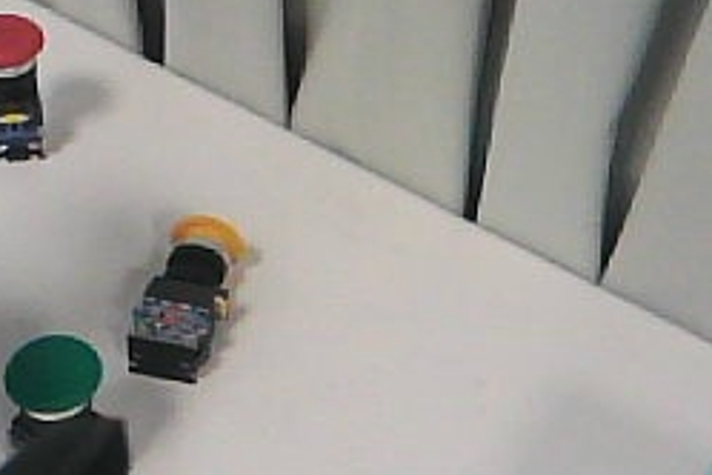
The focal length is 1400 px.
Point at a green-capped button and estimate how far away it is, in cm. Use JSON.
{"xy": [50, 379], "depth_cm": 58.3}
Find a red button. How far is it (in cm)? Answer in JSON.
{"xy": [7, 41], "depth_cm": 72.0}
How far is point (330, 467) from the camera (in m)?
0.66
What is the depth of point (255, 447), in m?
0.66
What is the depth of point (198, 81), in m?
0.83
